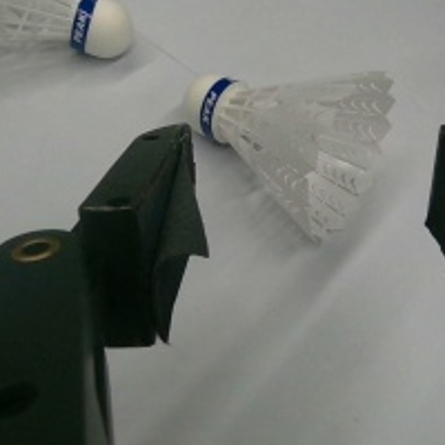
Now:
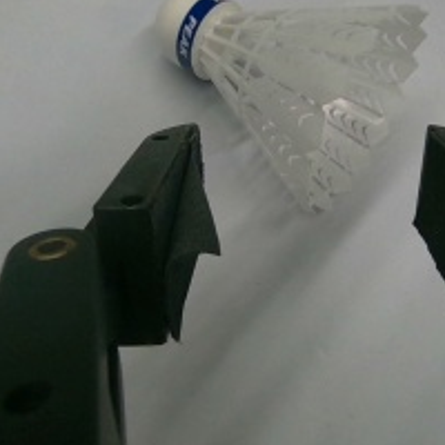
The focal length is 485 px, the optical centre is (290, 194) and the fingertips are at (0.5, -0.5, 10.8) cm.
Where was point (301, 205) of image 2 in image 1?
[303, 237]
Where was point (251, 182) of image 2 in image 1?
[260, 223]
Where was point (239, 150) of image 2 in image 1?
[250, 198]
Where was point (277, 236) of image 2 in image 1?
[283, 265]
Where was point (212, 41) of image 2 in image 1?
[228, 108]
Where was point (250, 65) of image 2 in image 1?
[259, 125]
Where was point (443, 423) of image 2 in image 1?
out of view
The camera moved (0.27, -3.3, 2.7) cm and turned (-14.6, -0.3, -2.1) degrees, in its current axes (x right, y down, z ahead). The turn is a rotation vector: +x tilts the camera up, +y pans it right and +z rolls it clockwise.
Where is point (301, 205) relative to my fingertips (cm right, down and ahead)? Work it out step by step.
In image 1: (303, 237)
Lens distortion: small
With the camera's turn undone = (303, 237) rotated by (14.6, 0.3, 2.1) degrees = (306, 113)
Shift in y = 113 - 205 = -92 px
Pixels from centre = 113 - 194 = -81 px
Depth = (focal length * move down - pixels from centre * move ahead) / shift = (485 * (-3.3) - (-81) * 2.7) / (-92) = (-1600.5 - (-218.7)) / (-92) = -1381.8 / (-92) = 15.0 cm
Right of the camera = (x - centre x) * depth / focal length = (301 - 290) * 15.0 / 485 = 0.3 cm
Down from the camera = (y - centre y) * depth / focal length = (205 - 194) * 15.0 / 485 = 0.3 cm
Offset = (right, down, depth) - fingertips = (0.3, 0.3, 15.0) - (0.5, -0.5, 10.8) = (-0.2, 0.8, 4.2) cm
Between the fingers? no
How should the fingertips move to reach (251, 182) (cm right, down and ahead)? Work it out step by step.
In image 1: (260, 223)
Lens distortion: small
With the camera's turn undone = (260, 223) rotated by (14.6, 0.3, 2.1) degrees = (263, 97)
Shift in y = 97 - 182 = -85 px
Pixels from centre = 97 - 194 = -97 px
Depth = (focal length * move down - pixels from centre * move ahead) / shift = (485 * (-3.3) - (-97) * 2.7) / (-85) = (-1600.5 - (-261.9)) / (-85) = -1338.6 / (-85) = 15.7 cm
Right of the camera = (x - centre x) * depth / focal length = (251 - 290) * 15.7 / 485 = -1.3 cm
Down from the camera = (y - centre y) * depth / focal length = (182 - 194) * 15.7 / 485 = -0.4 cm
Offset = (right, down, depth) - fingertips = (-1.3, -0.4, 15.7) - (0.5, -0.5, 10.8) = (-1.8, 0.1, 4.9) cm
Between the fingers? no
